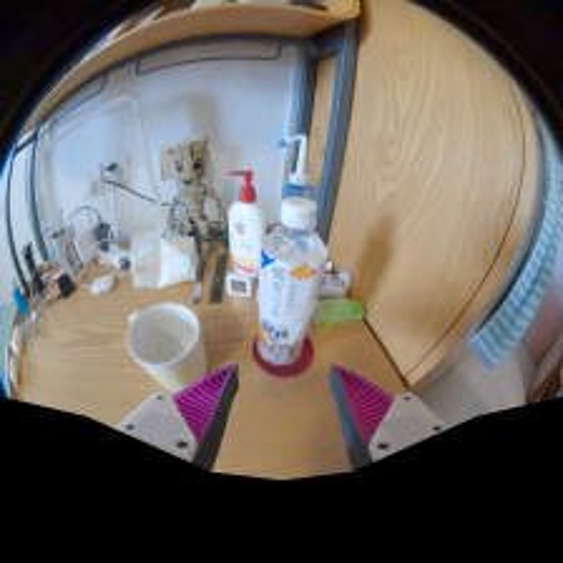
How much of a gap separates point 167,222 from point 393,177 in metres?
0.463

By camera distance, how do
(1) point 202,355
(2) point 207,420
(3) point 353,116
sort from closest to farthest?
(2) point 207,420 < (1) point 202,355 < (3) point 353,116

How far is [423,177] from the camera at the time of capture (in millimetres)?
194

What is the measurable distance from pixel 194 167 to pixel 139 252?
7.24 inches

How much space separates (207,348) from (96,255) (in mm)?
406

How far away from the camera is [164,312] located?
23.7cm

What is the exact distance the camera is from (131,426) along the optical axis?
0.058 meters

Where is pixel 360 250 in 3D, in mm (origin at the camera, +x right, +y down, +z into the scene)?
(129, -50, 347)

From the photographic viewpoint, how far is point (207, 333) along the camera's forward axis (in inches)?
12.16

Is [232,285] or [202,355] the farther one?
[232,285]

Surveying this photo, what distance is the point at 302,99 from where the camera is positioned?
37.4 centimetres

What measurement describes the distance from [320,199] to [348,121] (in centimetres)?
16.3

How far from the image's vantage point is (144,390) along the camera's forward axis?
0.712 feet

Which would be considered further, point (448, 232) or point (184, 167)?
point (184, 167)

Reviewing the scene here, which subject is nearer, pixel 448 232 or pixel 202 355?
pixel 448 232

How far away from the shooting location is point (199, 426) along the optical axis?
0.073 meters

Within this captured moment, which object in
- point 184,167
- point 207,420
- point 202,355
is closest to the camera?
point 207,420

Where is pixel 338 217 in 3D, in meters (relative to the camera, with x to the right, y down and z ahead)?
(0.105, -0.120, 0.400)

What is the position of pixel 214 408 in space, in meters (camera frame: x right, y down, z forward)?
(-0.033, 0.061, 0.089)

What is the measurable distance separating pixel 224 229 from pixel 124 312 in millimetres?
275

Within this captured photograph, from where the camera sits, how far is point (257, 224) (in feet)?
1.124

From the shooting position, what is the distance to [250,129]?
43.2cm

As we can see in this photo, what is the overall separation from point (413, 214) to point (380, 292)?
0.131m
